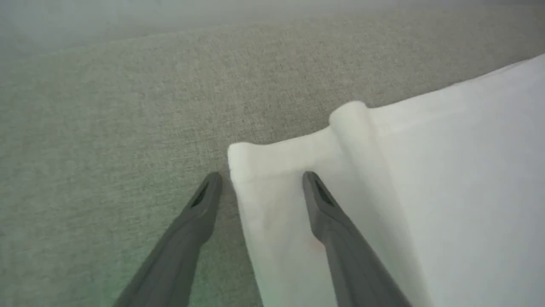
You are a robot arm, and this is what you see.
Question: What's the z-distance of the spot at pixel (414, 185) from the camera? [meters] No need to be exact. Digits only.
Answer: 0.11

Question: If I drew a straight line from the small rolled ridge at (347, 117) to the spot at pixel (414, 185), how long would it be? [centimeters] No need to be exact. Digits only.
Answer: 5

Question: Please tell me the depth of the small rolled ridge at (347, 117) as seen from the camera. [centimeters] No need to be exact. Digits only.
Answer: 11

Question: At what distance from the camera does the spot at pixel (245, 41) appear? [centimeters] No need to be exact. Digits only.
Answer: 12

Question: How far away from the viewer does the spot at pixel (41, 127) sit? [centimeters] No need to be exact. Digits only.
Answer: 9

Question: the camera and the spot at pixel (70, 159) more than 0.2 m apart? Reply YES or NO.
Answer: NO

